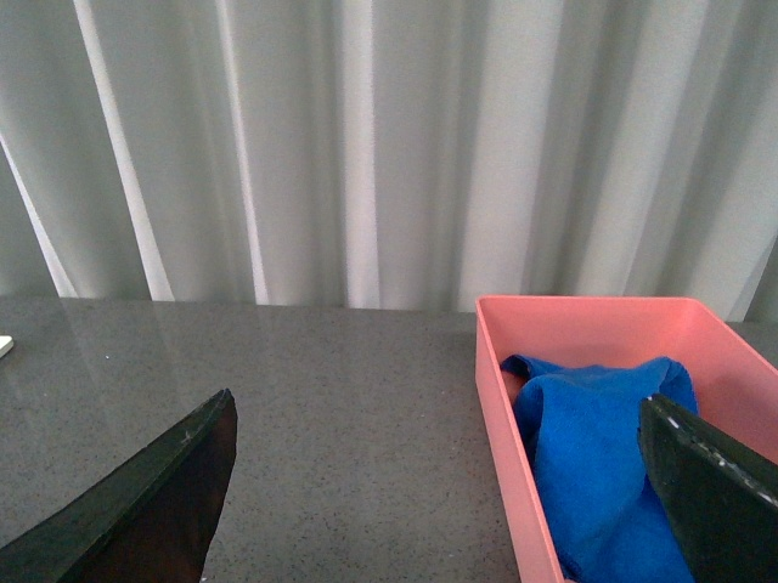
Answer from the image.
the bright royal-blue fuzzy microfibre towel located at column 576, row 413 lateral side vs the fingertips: Right.
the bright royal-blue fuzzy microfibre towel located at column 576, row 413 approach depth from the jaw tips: 19 cm.
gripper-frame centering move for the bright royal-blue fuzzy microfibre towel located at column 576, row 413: Right: 13 cm, down: 18 cm.
